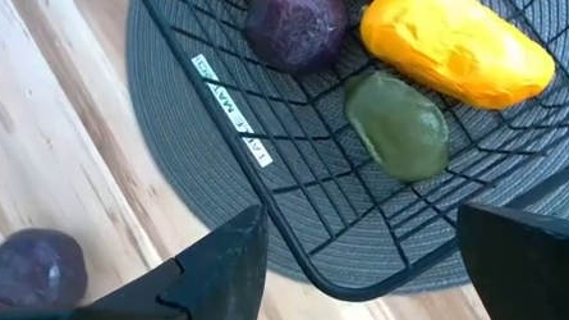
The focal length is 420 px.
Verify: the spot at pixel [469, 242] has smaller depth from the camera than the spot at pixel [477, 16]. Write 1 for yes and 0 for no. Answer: 1
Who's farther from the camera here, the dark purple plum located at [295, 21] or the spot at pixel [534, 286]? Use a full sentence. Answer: Comparing how far the dark purple plum located at [295, 21] and the spot at pixel [534, 286] are from the camera, the farther is the dark purple plum located at [295, 21].
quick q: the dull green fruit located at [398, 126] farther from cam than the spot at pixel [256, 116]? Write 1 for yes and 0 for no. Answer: 0
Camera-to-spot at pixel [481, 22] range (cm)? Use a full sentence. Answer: The estimated depth of the spot at pixel [481, 22] from the camera is 22.1 cm.
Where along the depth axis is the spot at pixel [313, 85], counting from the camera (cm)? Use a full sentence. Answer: From the lens, the spot at pixel [313, 85] is about 29.6 cm away.
